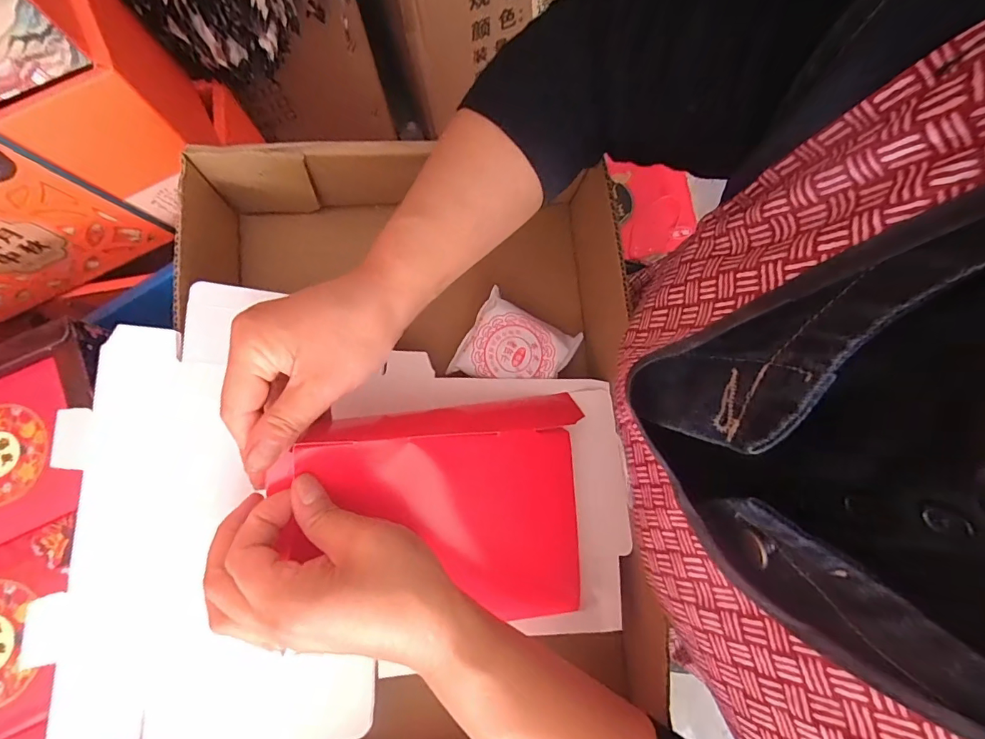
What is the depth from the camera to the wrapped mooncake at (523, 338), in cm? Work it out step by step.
Opposite edges: (470, 328), (558, 376)
Physical span across the view ≈ 8.4 cm
Span in the image = √((558 − 470)² + (376 − 328)²) = 100 px
Focal length ≈ 460 px
Distance = focal length × physical span / span in the image = 460 × 8.4 / 100 = 38.6 cm
